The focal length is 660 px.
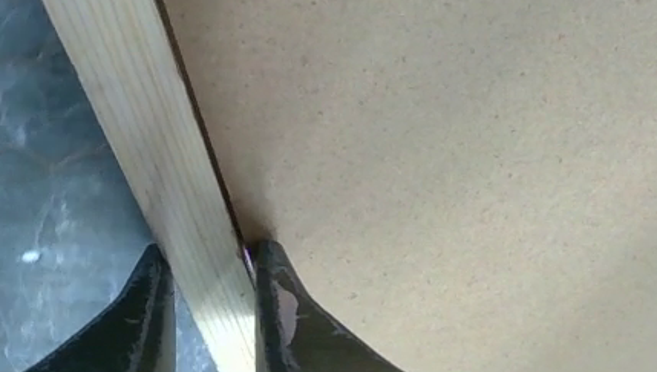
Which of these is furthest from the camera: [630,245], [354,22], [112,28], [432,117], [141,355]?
[630,245]

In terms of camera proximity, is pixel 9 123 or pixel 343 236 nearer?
pixel 9 123

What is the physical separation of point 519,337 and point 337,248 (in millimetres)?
82

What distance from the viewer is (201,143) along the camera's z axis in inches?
4.91

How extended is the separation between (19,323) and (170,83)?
3.06 inches

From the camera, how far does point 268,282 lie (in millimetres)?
116

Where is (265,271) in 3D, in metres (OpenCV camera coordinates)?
(-0.012, 0.016, 0.123)

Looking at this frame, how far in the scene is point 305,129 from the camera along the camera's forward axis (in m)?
0.141

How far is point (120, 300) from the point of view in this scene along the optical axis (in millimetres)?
104

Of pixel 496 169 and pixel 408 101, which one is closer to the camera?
pixel 408 101

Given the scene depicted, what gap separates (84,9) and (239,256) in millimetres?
67

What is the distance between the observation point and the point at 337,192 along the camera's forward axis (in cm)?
15.5

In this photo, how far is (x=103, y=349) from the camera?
0.277 feet

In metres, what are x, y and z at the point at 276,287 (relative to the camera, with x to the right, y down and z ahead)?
(-0.009, 0.017, 0.113)

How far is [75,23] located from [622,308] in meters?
0.189

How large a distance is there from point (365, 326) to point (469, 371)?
0.166 feet

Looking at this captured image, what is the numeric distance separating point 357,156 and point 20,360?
9.9 cm

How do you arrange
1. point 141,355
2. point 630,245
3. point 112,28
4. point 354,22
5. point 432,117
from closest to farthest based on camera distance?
1. point 141,355
2. point 112,28
3. point 354,22
4. point 432,117
5. point 630,245

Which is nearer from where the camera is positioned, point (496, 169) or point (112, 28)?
point (112, 28)

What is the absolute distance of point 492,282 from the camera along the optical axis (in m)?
0.195

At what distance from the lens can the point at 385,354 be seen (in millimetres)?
203

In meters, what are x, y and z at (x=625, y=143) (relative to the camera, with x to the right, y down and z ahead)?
(0.071, -0.010, 0.173)

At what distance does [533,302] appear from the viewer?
0.207 metres
